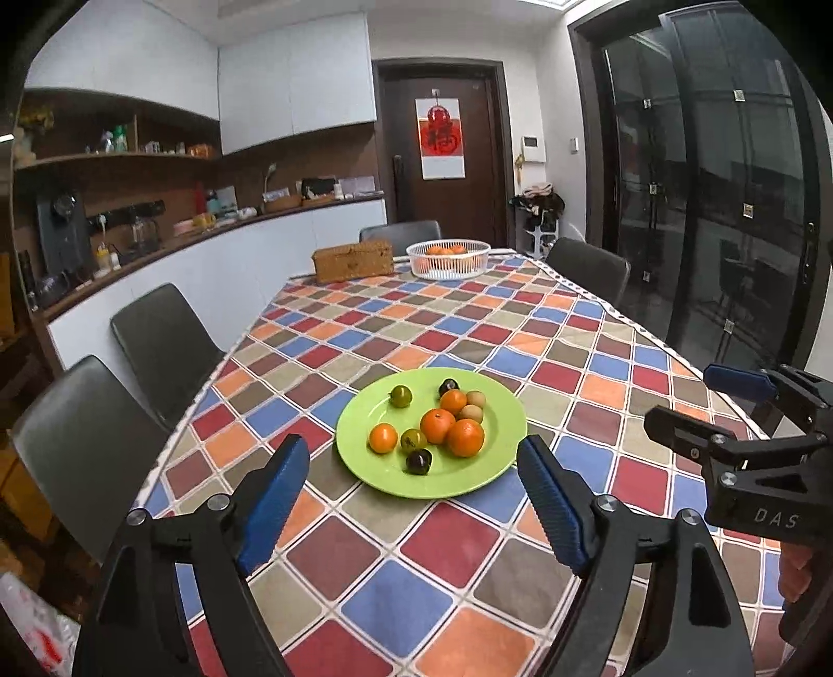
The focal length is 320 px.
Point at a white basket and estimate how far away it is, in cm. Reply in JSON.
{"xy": [449, 258], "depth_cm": 83.6}
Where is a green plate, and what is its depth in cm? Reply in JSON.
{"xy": [484, 472], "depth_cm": 29.2}
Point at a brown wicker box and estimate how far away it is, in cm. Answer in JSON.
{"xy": [353, 261], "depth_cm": 95.9}
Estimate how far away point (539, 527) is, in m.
0.244
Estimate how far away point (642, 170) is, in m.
1.189
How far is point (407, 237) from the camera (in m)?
1.306
